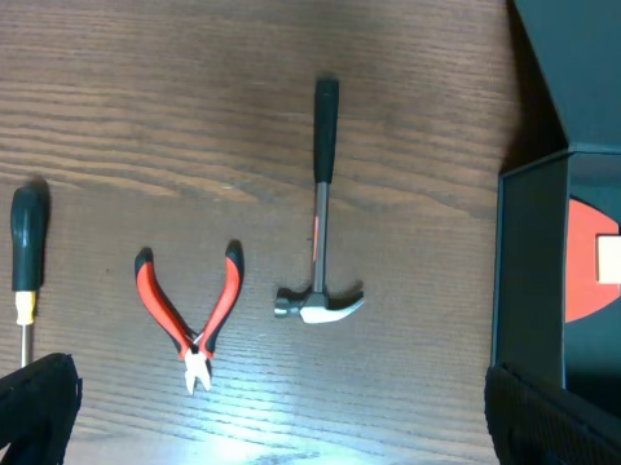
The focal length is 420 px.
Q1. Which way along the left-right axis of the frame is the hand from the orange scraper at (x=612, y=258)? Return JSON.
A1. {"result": "left"}

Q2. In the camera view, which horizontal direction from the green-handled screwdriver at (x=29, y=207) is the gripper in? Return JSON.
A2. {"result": "right"}

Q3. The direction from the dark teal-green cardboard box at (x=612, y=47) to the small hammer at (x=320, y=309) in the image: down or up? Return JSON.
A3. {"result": "down"}

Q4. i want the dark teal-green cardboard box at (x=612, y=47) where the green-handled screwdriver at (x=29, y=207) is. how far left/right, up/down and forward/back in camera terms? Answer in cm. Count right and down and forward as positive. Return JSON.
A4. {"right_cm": -41.1, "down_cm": 11.0, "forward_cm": 1.4}

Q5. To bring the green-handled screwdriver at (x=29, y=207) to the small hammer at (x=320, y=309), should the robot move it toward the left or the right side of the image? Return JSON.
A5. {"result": "right"}

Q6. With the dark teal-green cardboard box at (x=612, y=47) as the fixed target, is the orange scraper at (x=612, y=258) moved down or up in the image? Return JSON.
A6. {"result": "up"}

